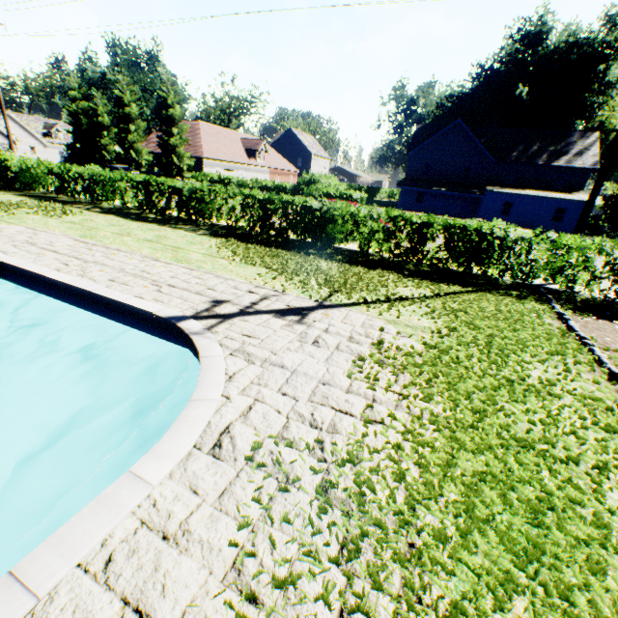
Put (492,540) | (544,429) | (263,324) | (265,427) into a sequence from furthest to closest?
(263,324), (544,429), (265,427), (492,540)

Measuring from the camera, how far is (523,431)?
3746 millimetres

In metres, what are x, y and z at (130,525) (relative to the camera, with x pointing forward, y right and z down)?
(2.31, -1.33, 1.62)

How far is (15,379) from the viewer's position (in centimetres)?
796

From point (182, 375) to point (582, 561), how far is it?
18.2 ft

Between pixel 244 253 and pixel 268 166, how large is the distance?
143 ft

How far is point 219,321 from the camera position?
556 centimetres

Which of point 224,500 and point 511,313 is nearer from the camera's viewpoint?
point 224,500

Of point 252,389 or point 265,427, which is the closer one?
point 265,427

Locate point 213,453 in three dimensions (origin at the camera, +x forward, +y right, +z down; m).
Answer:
(2.97, -0.92, 1.39)

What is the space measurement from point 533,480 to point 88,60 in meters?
56.0

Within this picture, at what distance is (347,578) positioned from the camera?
2.15m

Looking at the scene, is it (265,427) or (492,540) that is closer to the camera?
(492,540)

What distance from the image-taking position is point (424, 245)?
410 inches

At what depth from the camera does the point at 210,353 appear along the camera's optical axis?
176 inches

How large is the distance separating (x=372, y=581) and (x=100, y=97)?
163ft

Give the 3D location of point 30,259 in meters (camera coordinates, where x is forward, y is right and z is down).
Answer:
(7.50, -6.77, -1.21)

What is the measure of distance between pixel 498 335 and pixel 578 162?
1700 inches

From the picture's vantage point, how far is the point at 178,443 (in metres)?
2.98

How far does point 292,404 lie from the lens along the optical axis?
3736 millimetres

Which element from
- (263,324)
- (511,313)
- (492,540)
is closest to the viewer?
(492,540)

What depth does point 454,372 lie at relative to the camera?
15.4 feet

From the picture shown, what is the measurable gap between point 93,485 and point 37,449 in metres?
1.63
